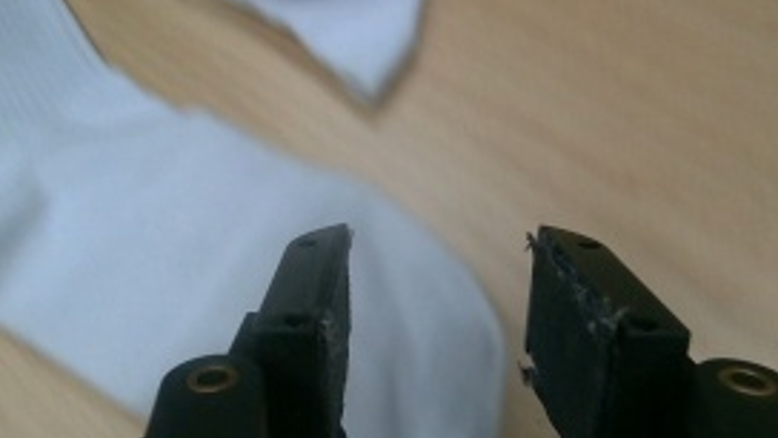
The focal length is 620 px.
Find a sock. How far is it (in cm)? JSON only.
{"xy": [101, 216], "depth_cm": 17.8}
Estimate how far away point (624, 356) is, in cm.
7.4
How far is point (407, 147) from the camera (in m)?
0.19
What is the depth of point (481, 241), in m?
0.17
